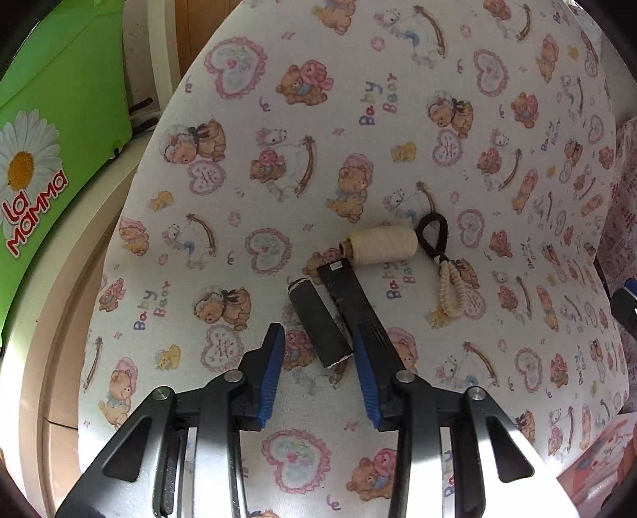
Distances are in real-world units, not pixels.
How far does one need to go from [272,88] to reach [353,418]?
0.182 metres

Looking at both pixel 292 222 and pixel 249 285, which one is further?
pixel 292 222

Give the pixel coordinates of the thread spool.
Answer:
(381, 247)

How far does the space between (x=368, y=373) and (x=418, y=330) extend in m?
0.069

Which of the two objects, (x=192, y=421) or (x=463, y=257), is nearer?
(x=192, y=421)

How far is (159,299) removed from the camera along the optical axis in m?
0.139

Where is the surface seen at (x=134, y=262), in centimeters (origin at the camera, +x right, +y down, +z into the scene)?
(-14.4, 0.1, 15.3)

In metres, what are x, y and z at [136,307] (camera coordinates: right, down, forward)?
(-0.125, 0.032, 0.132)

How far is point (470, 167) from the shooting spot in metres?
0.152

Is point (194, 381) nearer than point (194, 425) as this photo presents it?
No

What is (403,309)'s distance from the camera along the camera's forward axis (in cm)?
14.6

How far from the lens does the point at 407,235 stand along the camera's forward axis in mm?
157

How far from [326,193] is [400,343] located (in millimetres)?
108

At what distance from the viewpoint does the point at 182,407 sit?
0.062 m

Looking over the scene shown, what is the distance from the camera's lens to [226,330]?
13.1cm

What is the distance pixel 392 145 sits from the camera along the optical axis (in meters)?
0.147

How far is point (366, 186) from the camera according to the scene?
0.536 feet

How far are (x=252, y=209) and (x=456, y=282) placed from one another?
154 millimetres
